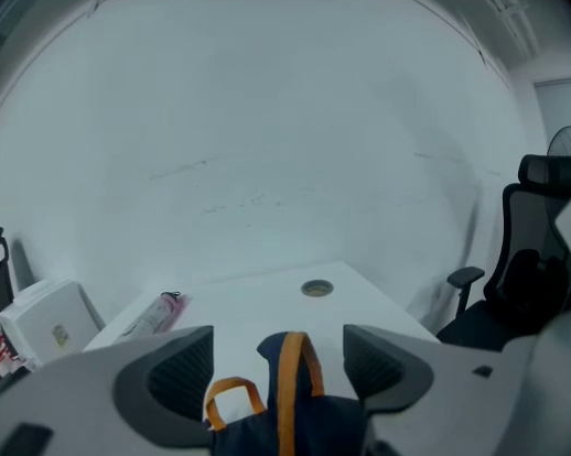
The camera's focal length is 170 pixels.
Work out how much farther pixel (176, 250) lies from the camera than pixel (237, 339) does. [centimetres] No need to be exact. Don't use digits.
Eighteen centimetres
I need the actual distance from pixel (269, 245) to pixel (271, 235), not the on-screen one. [centimetres] No need to be exact. Don't use digits.
Three centimetres
Quick check: how far is pixel (390, 188) from pixel (287, 148)? [centimetres] No need to be exact. Don't use digits.
Thirty-three centimetres
Which is further off, pixel (287, 148) or pixel (422, 201)?
Pixel (422, 201)
